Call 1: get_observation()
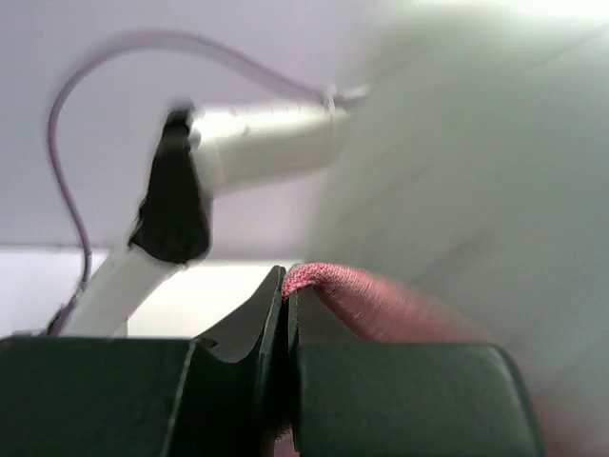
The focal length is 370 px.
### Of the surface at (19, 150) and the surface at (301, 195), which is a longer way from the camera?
The surface at (301, 195).

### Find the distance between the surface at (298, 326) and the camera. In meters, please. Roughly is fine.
0.09 meters.

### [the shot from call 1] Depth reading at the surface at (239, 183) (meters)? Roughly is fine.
0.32 meters.

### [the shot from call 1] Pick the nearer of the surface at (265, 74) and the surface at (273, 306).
The surface at (273, 306).

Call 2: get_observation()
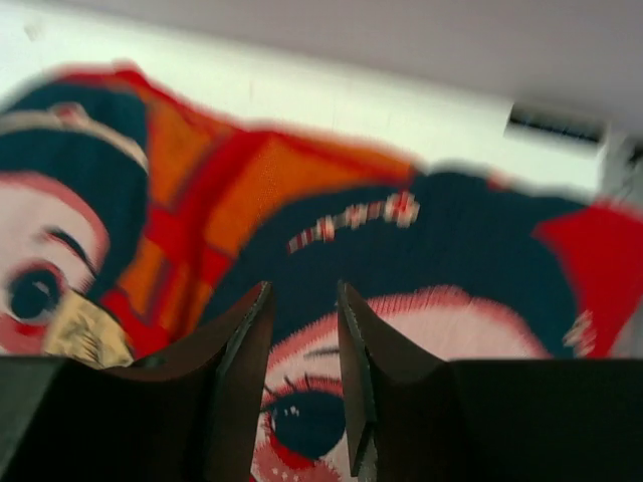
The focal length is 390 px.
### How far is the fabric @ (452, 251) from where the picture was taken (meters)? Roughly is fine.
0.25 meters.

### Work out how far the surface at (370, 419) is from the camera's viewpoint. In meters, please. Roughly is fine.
0.07 meters.

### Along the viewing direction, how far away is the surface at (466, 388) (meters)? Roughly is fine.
0.03 meters.

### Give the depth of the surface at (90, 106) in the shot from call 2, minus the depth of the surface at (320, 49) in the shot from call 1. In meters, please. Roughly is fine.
-0.30 meters.

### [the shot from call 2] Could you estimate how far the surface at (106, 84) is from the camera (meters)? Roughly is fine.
0.34 meters.

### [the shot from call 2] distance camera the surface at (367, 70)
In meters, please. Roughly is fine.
0.53 meters.

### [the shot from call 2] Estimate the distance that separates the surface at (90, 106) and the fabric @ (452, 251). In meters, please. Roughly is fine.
0.31 meters.

